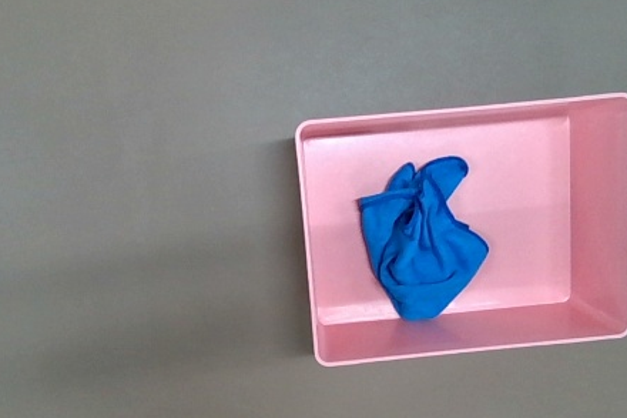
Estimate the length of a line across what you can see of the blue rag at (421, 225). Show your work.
True span ≈ 16.5 cm
Edge pixels: (406, 165), (443, 309)
Apparent span = √((443 − 406)² + (309 − 165)²) = 149 px
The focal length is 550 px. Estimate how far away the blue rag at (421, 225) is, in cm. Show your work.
Depth = focal length × true span / apparent span = 550 × 16.5 / 149 = 60.9 cm
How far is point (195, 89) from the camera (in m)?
0.59
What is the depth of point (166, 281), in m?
0.63
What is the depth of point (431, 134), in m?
0.61
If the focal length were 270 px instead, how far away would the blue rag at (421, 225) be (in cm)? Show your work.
Depth = focal length × true span / apparent span = 270 × 16.5 / 149 = 29.9 cm
